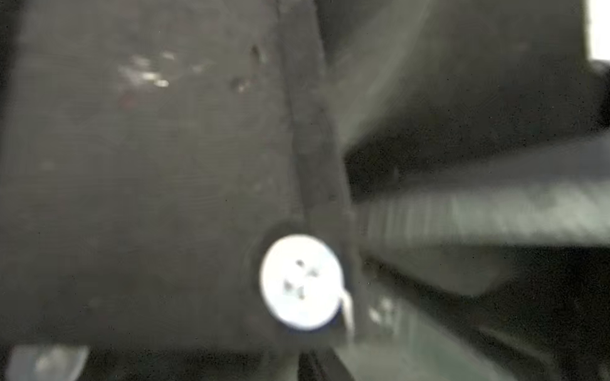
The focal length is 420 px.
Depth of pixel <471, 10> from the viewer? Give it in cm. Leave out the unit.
9.5

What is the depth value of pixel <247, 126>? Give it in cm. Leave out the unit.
7.4

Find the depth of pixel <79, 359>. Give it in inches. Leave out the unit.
2.7

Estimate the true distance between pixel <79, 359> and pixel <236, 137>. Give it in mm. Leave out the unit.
44

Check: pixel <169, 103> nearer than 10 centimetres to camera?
yes

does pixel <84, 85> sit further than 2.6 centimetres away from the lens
yes

